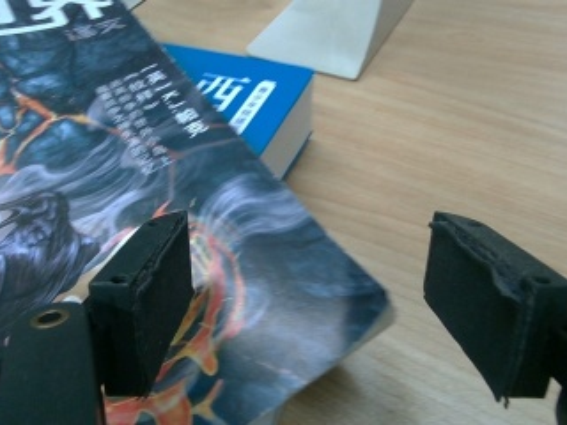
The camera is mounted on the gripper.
(1) Depth estimate for the blue book @ (245, 92), please.
[A] 105 mm
[B] 167 mm
Solution: B
(2) Is pixel (259, 27) farther from the camera than the cover @ (34, 177), or is it the other way around?
[A] the cover @ (34, 177)
[B] pixel (259, 27)
Solution: B
(3) Find the depth of pixel (153, 305).
[A] 117 mm
[B] 68 mm
[C] 201 mm
Solution: B
(4) what is distance between pixel (259, 27) and the blue book @ (245, 92)
[A] 144 mm
[B] 83 mm
[C] 48 mm
Solution: A
(5) Where along the depth axis is pixel (234, 170), counting from the camera?
[A] 32 mm
[B] 130 mm
[C] 65 mm
[D] 16 mm
Solution: B
(6) Pixel (344, 347) vs pixel (121, 193): is the first one nearer the camera?
[A] No
[B] Yes
Solution: B
(7) Give me the depth of pixel (411, 204).
[A] 598 mm
[B] 179 mm
[C] 327 mm
[D] 98 mm
Solution: B
